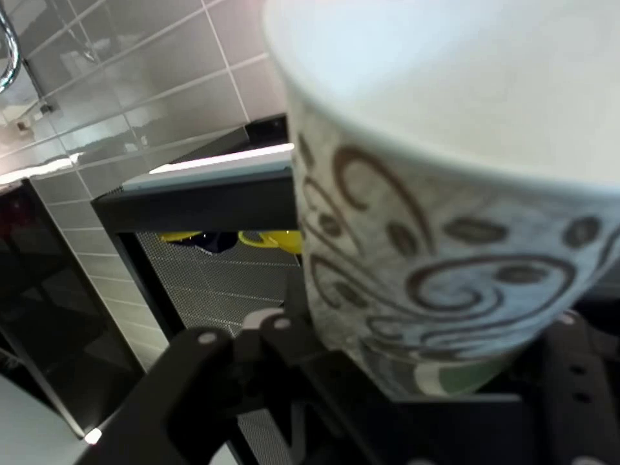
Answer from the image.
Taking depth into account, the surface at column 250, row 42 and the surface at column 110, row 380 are 1.58 m apart.
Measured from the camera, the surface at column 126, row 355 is 1.96 m away.
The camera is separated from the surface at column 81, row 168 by 1.42 m.
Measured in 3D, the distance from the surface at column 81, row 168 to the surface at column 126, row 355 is 0.89 m.
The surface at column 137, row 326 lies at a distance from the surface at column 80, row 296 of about 0.30 m.
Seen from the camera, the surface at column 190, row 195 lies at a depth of 0.49 m.
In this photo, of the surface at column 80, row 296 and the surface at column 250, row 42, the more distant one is the surface at column 80, row 296.
